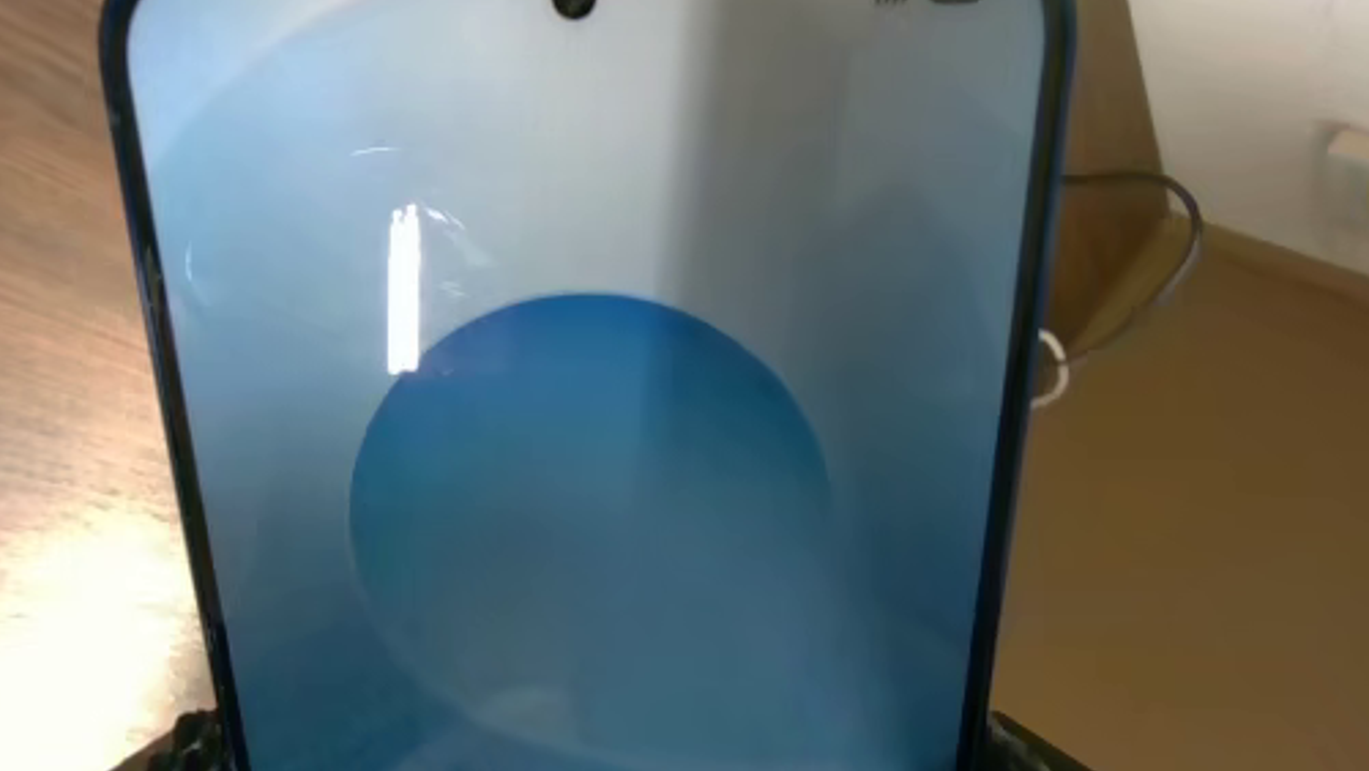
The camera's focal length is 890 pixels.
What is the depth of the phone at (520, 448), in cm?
7.8
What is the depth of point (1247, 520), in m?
0.77
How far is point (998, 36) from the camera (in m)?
0.07
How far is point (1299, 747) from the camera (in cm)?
70.3
